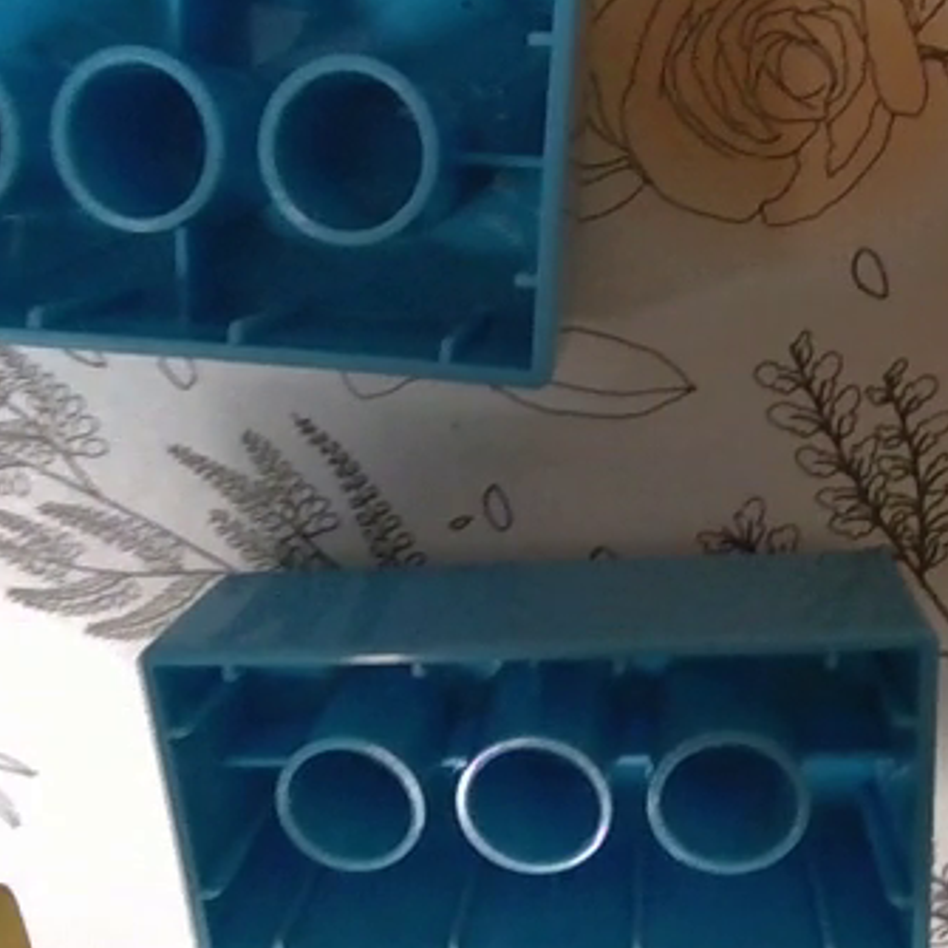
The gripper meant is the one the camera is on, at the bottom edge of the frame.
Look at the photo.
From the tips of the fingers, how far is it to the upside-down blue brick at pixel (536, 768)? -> approx. 0.013 m
